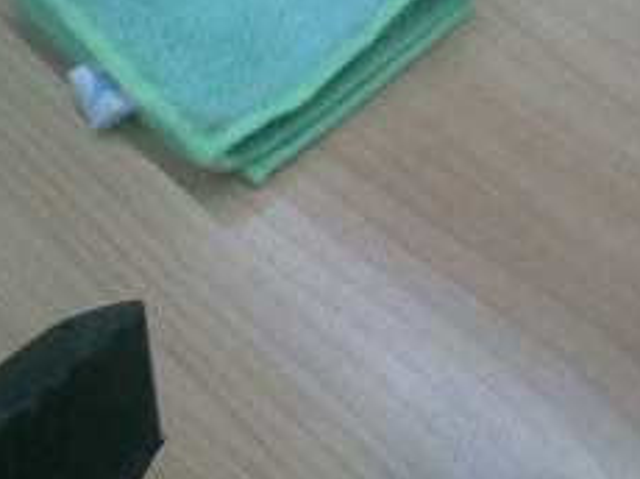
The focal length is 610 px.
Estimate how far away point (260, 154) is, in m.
0.181
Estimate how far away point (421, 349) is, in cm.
16.0
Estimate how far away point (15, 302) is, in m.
0.167
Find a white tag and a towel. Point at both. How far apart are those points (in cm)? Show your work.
White tag: at (104, 101), depth ≈ 18.7 cm
Towel: at (249, 40), depth ≈ 19.7 cm
Offset in the image plane ≈ 4.8 cm
Depth offset = 19.7 - 18.7 = 1.0 cm
Distance = √(offset in the image plane² + depth offset²) = √(4.8² + 1.0²) = 4.9 cm
